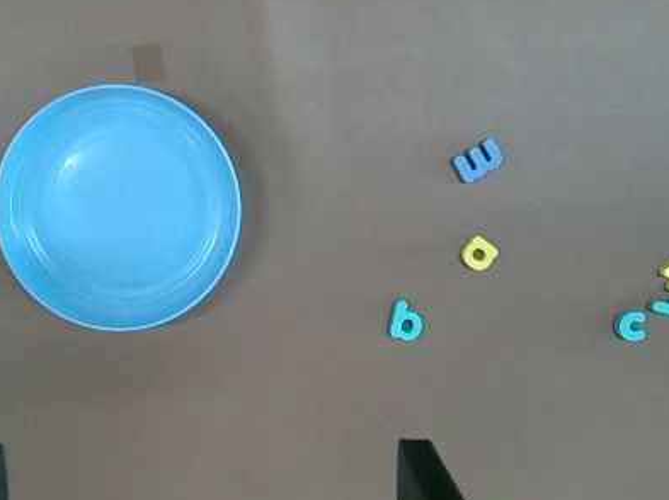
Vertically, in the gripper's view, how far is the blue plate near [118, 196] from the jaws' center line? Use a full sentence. For the arm to point straight at the blue plate near [118, 196], its up/down shift in the gripper's own frame is 3.5 cm up.
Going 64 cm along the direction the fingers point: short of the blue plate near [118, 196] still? Nope
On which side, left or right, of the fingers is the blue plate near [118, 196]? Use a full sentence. To grasp the blue plate near [118, 196], the jaws have to slide left.
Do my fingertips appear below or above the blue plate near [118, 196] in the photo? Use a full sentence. The fingertips appear below the blue plate near [118, 196] in the photo.
